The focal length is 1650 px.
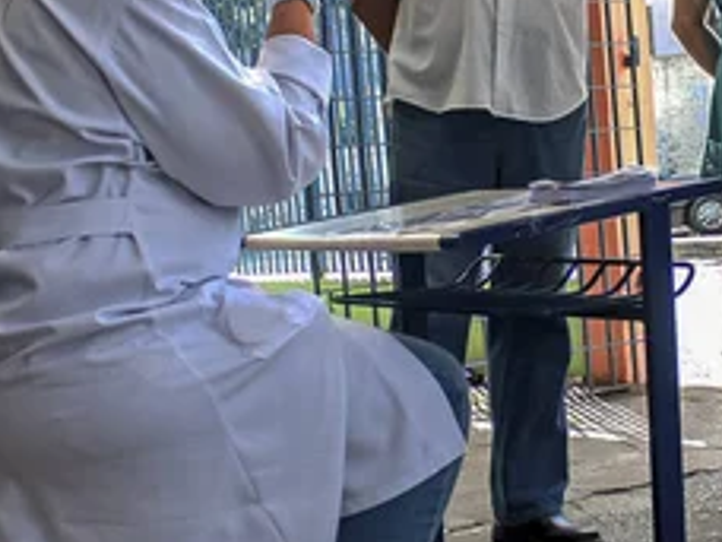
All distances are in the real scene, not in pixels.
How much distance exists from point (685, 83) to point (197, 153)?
2085cm

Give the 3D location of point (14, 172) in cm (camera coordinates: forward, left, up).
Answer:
(234, 48, 14)

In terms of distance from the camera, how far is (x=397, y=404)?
244cm

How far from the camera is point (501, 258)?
3601mm

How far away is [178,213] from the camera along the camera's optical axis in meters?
2.38

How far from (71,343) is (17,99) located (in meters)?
0.35

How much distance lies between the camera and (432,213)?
2826 mm

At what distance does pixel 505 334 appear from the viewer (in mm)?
3834

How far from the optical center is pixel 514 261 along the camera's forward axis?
140 inches

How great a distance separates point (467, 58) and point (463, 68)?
0.9 inches

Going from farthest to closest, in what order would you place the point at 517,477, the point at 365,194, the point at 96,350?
the point at 365,194 → the point at 517,477 → the point at 96,350

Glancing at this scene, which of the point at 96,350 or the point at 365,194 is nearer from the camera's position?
the point at 96,350

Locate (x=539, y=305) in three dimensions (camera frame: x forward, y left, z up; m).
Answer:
(2.87, -0.31, -0.06)

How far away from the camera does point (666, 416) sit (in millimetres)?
2640

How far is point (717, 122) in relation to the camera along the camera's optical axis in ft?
14.3

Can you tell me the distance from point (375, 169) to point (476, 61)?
8.20ft

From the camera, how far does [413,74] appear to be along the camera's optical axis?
3877 mm

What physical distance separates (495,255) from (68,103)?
1.58 meters

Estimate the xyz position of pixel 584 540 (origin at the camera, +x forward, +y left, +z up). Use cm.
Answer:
(380, -52, -62)

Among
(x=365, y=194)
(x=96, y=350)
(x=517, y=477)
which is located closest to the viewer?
(x=96, y=350)

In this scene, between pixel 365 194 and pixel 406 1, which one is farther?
pixel 365 194

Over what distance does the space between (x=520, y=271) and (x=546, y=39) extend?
22.0 inches
